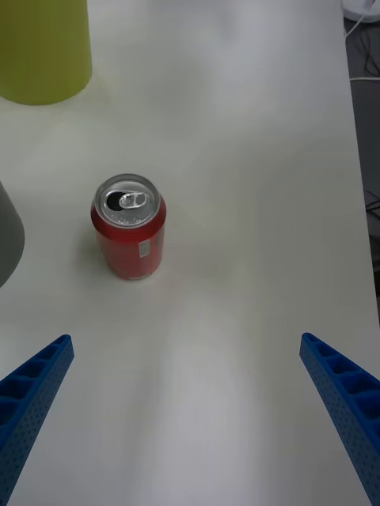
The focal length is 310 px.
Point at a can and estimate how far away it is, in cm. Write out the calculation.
Position in the image: (128, 222)
Edge pixels: (94, 226), (163, 226)
Size in the image = 163 − 94 = 69 px
Real size ≈ 5.9 cm
Depth = focal length × real size / size in the image = 310 × 5.9 / 69 = 26.5 cm
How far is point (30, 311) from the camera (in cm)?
33.8
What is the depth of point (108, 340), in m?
0.335
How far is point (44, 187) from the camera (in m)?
0.401
